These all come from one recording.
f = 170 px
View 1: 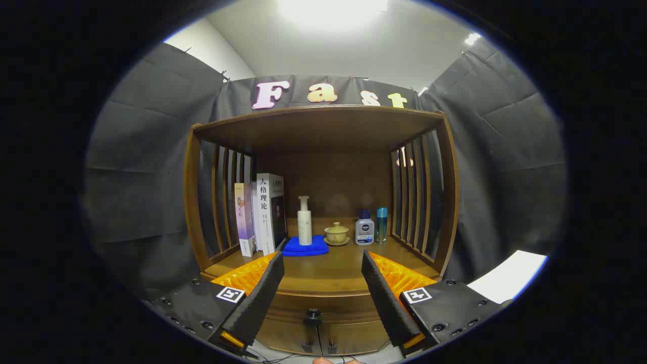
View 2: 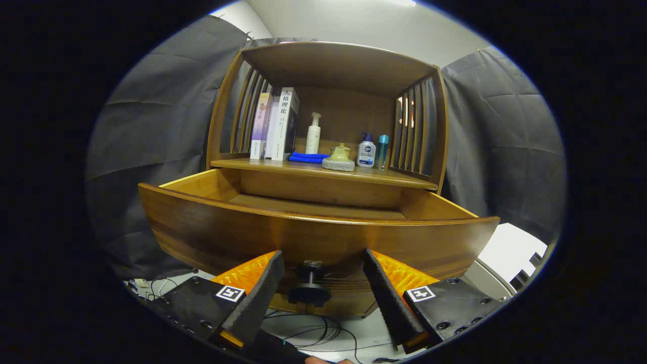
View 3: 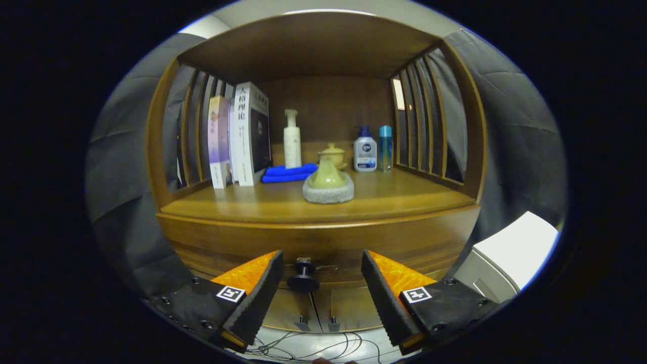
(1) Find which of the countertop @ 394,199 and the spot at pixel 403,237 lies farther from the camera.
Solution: the countertop @ 394,199
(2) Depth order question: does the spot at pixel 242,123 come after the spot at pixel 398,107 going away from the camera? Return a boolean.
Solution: false
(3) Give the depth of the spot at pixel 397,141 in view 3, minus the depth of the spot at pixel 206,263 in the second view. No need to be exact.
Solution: 33 cm
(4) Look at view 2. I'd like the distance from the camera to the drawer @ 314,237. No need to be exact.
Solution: 13 cm
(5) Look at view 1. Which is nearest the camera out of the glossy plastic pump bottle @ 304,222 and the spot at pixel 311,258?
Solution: the spot at pixel 311,258
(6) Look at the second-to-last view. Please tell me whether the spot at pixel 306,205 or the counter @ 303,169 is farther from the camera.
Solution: the spot at pixel 306,205
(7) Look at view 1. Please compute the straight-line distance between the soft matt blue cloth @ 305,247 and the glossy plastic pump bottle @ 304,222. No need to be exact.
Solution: 9 cm
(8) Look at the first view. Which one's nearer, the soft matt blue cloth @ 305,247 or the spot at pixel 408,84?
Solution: the soft matt blue cloth @ 305,247
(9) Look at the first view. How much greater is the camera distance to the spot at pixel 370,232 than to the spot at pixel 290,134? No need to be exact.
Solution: 11 cm
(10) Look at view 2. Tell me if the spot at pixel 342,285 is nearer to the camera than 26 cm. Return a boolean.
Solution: true
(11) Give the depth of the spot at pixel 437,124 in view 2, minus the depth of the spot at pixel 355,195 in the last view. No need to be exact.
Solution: 6 cm
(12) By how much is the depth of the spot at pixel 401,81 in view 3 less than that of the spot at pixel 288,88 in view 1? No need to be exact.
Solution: 59 cm
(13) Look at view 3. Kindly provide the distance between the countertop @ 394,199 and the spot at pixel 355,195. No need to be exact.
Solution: 6 cm
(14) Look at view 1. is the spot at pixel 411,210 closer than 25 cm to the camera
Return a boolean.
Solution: false
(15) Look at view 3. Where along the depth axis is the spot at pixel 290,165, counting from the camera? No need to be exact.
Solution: 40 cm
